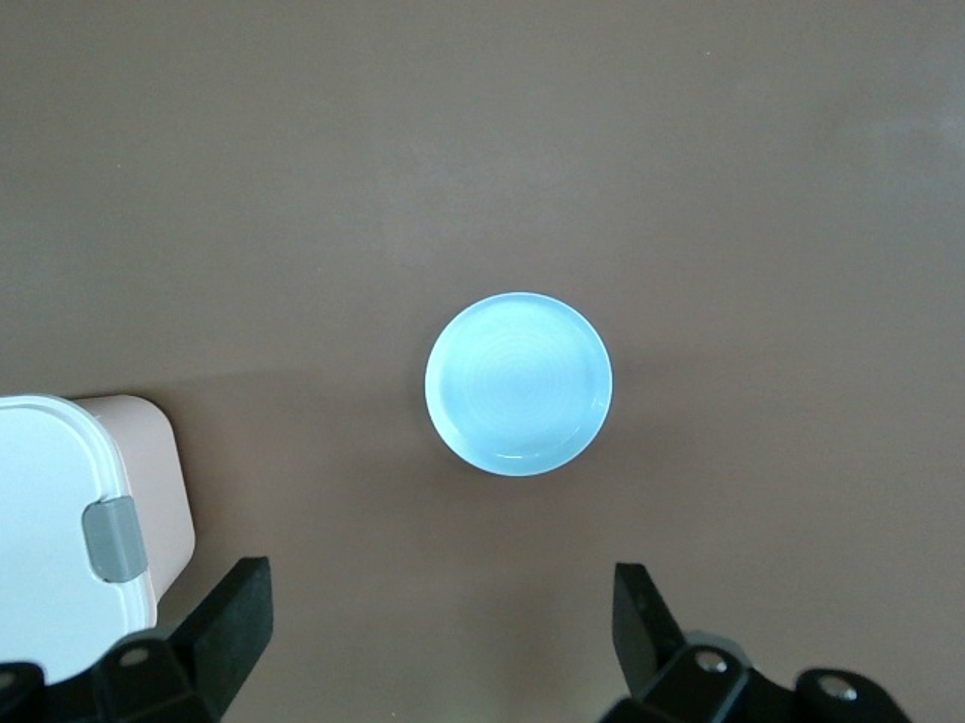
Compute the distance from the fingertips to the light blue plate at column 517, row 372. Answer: 42.8 centimetres
